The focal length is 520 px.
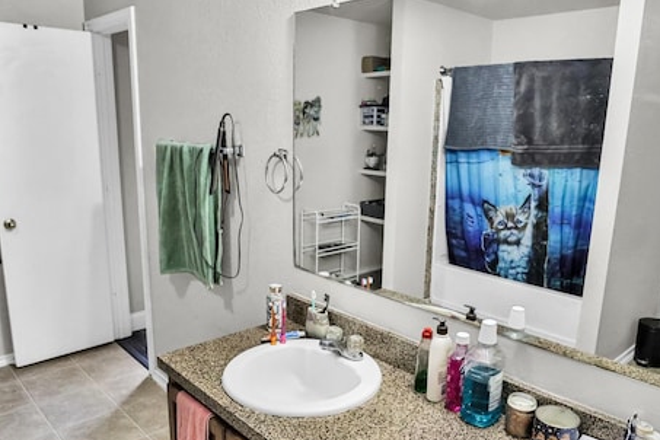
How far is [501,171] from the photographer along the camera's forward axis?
1.33m

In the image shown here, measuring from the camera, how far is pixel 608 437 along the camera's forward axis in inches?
45.8

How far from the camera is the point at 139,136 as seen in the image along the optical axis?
2822 mm

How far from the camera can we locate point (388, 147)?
5.27 ft

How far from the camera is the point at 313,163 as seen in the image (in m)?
1.86

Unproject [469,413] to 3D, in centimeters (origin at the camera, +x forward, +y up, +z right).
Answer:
(128, -49, 35)

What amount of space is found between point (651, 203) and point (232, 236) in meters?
1.64

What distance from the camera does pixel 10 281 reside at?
10.1 ft

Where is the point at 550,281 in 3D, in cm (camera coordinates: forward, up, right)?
(127, -15, 54)

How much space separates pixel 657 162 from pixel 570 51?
1.03 ft

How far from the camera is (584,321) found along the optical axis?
122 centimetres

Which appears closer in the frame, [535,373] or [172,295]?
[535,373]

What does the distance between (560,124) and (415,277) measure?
0.60 meters

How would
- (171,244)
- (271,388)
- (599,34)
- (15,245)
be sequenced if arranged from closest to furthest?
(599,34) → (271,388) → (171,244) → (15,245)

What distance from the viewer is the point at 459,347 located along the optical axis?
1354mm

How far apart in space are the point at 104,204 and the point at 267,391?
90.2 inches

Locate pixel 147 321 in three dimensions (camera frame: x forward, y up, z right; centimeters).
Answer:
(304, -60, -107)

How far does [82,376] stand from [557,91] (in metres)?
3.09

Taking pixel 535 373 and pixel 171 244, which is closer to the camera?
pixel 535 373

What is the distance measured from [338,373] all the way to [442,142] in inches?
30.0

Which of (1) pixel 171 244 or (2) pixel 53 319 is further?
(2) pixel 53 319

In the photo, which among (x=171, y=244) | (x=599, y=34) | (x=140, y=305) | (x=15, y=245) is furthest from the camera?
(x=140, y=305)

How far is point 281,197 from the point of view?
6.56 feet
